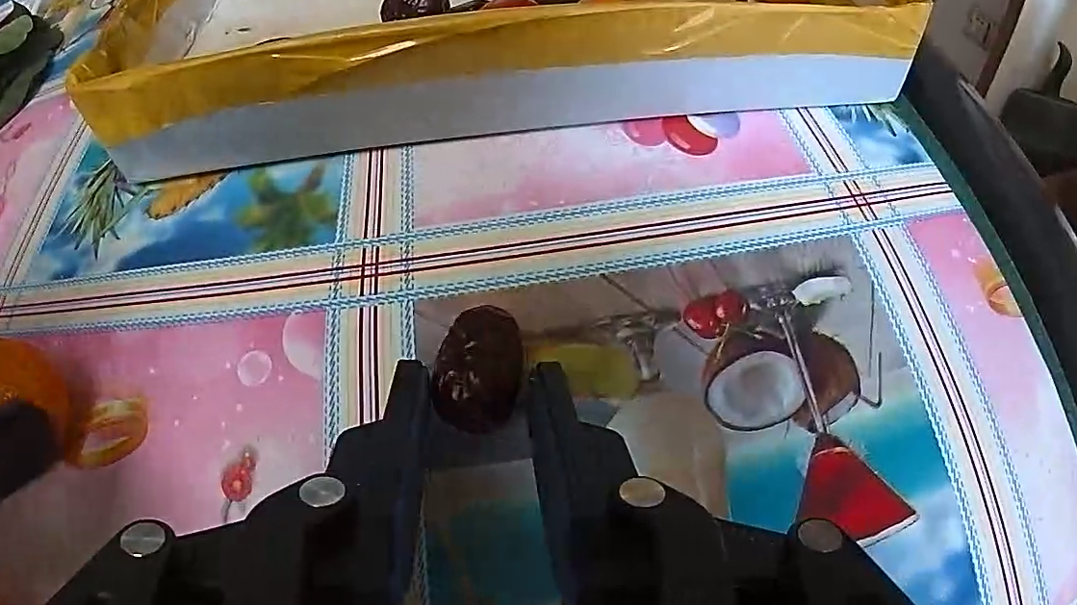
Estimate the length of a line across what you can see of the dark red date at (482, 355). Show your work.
Real span ≈ 2.8 cm
Edge pixels: (462, 431), (496, 306)
Span in pixels = sqrt((496 - 462)^2 + (431 - 306)^2) = 130 px
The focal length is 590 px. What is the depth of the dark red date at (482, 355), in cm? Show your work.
Distance = focal length * real span / span in pixels = 590 * 2.8 / 130 = 12.7 cm
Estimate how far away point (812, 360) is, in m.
0.123
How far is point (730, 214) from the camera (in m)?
0.153
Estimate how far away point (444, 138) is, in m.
0.184
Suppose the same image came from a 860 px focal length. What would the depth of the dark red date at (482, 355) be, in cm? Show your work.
Distance = focal length * real span / span in pixels = 860 * 2.8 / 130 = 18.5 cm
